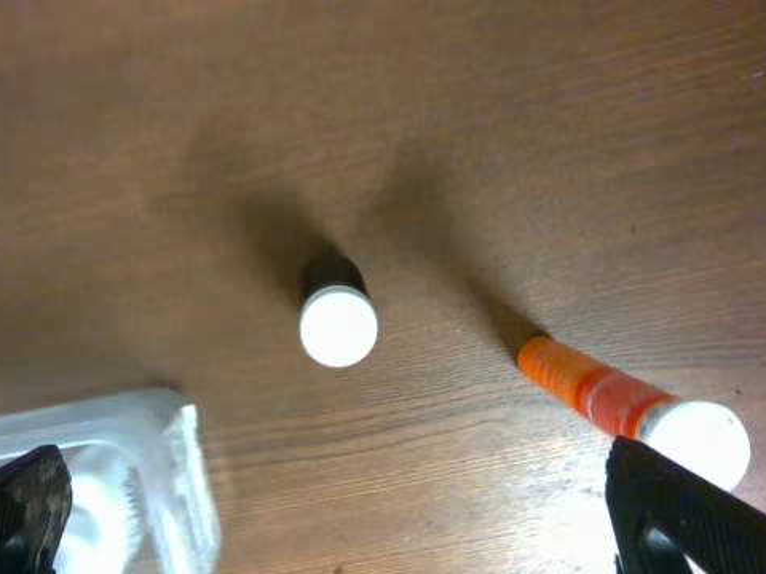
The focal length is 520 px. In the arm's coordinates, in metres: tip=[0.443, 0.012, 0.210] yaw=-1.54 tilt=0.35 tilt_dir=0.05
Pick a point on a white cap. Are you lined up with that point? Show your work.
White cap: pixel (339, 313)
Spot straight below the gripper: (321, 354)
Offset right in the image ≈ 0.006 m
Offset up in the image ≈ 0.016 m
Image right, in the arm's axes = (cos(yaw), sin(yaw)) = (cos(-1.54), sin(-1.54)) = (0.031, -1.000)
Image up, in the arm's axes = (-sin(yaw), cos(yaw)) = (1.000, 0.031)
Move = offset right × image right + offset up × image up = 0.006 × (0.031, -1.000) + 0.016 × (1.000, 0.031) = (0.016, -0.006) m
New position = tip + move = (0.443, 0.012) + (0.016, -0.006) = (0.459, 0.006) m
Length of the move = √(0.016² + (-0.006)²) = 0.017 m
Lined up (within 0.02 m)? 0.017 < 0.02, so yes
